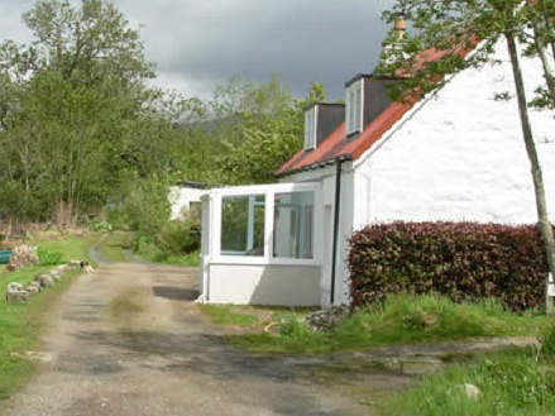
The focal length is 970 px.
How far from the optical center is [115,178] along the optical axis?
68223 millimetres

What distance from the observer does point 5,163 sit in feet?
192

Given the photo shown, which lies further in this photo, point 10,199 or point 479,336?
point 10,199

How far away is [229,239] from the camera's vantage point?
23888mm

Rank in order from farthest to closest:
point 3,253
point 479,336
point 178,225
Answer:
point 178,225 > point 3,253 > point 479,336

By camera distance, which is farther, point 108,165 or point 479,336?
point 108,165

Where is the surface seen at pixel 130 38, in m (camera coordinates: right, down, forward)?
(-11.30, -13.07, 74.14)

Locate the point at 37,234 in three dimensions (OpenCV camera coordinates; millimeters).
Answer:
(-13116, 1457, 52394)

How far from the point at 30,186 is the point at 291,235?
3701cm

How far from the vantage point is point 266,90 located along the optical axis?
73563mm

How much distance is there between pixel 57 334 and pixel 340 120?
1547 cm

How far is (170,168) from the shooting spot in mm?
69838

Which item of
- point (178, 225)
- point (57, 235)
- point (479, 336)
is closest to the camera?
point (479, 336)

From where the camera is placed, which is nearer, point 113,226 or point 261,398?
point 261,398

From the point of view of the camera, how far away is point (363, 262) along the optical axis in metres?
19.1

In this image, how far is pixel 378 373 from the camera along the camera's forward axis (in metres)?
13.5

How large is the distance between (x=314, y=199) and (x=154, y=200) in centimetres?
2670

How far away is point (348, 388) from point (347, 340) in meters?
4.42

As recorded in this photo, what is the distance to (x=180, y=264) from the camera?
4066 cm

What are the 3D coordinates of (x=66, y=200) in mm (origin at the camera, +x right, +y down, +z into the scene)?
(-13143, -467, 59808)

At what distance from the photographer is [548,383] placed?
408 inches

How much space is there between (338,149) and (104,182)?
140ft

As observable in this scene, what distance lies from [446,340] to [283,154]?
23.2 m
